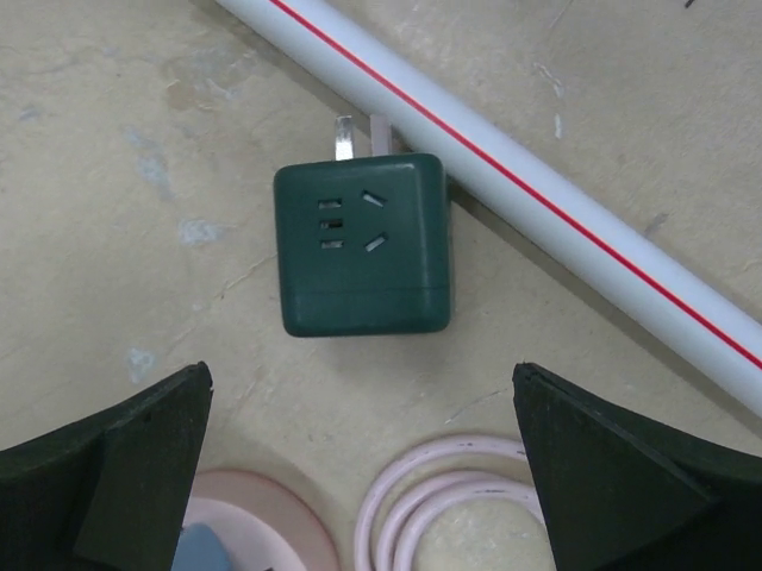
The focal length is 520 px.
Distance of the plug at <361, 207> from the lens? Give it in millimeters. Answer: Around 163 mm.
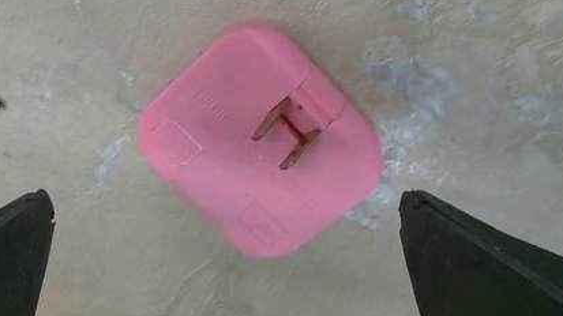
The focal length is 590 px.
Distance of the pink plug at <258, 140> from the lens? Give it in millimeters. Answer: Around 174 mm.
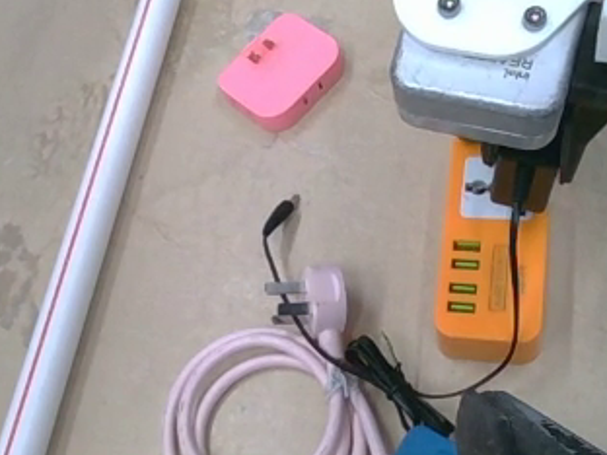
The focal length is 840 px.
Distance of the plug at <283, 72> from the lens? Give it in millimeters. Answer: Around 488 mm.
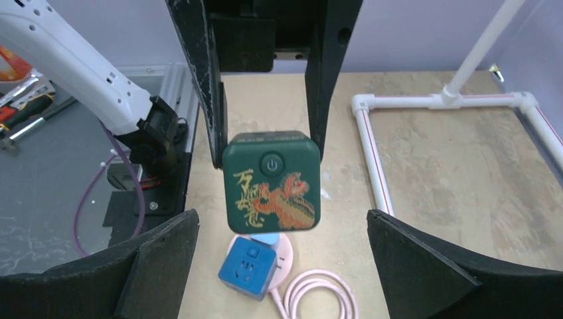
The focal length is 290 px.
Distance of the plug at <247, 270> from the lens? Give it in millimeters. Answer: Around 365 mm.
